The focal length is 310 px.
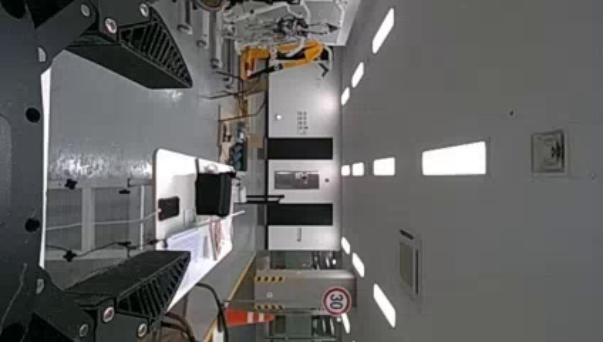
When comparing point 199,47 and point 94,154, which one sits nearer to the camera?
point 94,154

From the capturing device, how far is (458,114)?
2912 millimetres

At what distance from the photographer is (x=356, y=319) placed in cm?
735.5

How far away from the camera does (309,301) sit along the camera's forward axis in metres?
7.601

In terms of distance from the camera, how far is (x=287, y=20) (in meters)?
3.831

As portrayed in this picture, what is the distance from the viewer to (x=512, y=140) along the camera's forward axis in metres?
2.183

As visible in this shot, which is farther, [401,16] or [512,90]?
[401,16]

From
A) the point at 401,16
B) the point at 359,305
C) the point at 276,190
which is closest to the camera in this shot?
the point at 401,16

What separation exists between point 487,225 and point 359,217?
15.402 ft

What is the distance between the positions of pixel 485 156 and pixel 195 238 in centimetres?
229.8

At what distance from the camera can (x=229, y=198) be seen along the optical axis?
1.534m

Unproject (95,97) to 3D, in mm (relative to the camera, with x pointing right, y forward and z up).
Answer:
(-1293, 1915, 451)

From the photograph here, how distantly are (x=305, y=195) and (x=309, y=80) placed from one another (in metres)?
3.275

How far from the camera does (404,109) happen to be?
432.7cm

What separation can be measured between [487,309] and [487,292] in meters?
0.140

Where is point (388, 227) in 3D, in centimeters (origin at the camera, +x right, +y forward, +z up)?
(140.3, 497.2, -93.4)

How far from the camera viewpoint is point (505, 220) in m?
2.249

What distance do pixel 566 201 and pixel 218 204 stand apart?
192.0 cm

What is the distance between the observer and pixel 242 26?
4.528 m

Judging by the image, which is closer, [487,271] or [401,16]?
[487,271]

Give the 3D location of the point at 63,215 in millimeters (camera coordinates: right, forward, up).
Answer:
(-1249, 1595, -243)

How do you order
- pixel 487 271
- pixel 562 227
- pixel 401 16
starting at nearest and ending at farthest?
pixel 562 227, pixel 487 271, pixel 401 16

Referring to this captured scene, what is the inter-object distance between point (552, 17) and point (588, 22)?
264 mm
